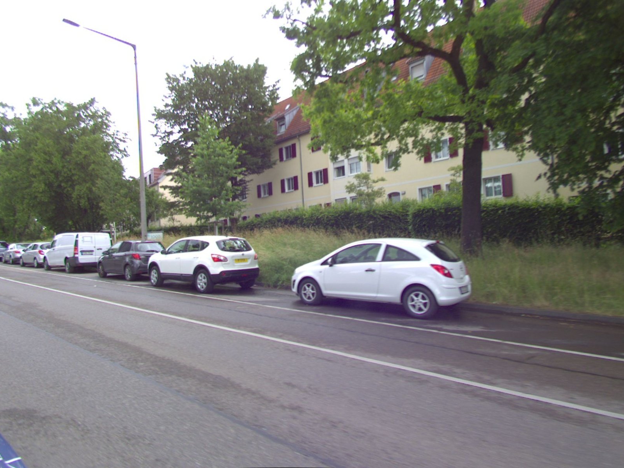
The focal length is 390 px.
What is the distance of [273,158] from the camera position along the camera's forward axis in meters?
37.2

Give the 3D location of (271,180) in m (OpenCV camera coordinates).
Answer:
(-3.93, -5.03, 37.54)

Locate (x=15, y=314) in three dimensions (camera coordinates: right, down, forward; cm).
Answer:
(-632, 167, 794)

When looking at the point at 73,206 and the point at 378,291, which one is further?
the point at 73,206

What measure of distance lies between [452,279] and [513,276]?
324 cm

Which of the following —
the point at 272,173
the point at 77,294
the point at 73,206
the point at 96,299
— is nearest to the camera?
the point at 96,299

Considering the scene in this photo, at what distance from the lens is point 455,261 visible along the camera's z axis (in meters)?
7.47

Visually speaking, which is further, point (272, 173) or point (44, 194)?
point (272, 173)

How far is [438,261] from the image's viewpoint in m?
7.23

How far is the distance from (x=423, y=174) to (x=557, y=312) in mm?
20197

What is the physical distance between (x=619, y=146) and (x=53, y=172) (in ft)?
114

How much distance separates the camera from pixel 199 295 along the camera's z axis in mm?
10615

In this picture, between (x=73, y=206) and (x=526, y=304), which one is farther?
(x=73, y=206)

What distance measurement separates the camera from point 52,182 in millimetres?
29519

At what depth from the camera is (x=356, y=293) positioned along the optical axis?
7975mm

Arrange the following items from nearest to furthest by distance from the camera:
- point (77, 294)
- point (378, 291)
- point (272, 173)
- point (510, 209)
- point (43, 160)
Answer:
point (378, 291), point (77, 294), point (510, 209), point (43, 160), point (272, 173)

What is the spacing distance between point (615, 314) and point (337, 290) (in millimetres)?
4879

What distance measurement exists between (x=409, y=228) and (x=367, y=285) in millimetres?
16735

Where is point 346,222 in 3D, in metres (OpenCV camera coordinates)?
(1.99, -0.65, 22.44)

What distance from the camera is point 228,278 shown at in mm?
10459

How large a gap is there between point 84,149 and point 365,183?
74.3 feet

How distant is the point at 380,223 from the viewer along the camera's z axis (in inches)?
855

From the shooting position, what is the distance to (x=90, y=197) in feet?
97.6
